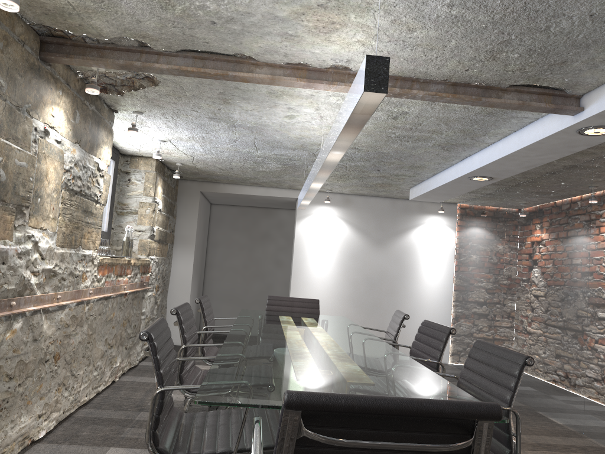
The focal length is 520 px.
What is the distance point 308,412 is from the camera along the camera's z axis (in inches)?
44.7

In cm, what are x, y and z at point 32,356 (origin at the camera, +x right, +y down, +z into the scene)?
(-146, 70, 283)

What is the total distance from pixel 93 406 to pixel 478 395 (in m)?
2.80

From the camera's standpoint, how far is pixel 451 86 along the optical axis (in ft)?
9.26

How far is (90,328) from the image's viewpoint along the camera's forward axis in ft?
12.3

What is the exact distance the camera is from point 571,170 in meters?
4.48

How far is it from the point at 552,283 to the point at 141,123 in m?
3.76

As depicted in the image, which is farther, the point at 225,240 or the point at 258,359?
the point at 225,240

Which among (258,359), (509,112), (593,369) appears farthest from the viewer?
(593,369)

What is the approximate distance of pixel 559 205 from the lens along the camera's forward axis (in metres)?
4.62

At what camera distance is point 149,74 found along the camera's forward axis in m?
3.14

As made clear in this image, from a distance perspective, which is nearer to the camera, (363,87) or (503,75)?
(363,87)

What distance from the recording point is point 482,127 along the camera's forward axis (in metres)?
3.57

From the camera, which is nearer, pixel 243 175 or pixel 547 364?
pixel 547 364

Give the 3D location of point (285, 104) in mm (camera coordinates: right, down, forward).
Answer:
(-110, -798, 3412)

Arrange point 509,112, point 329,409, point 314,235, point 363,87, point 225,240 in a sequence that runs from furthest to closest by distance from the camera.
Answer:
point 225,240 > point 314,235 > point 509,112 > point 363,87 > point 329,409

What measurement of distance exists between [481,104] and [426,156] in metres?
1.69

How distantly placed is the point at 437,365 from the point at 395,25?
1.77m

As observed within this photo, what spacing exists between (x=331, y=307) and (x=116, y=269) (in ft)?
11.0

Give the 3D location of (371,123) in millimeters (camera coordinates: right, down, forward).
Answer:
(487, -727, 3672)

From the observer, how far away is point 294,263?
22.7ft

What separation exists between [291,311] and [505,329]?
2353mm

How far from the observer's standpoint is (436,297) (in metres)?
7.02
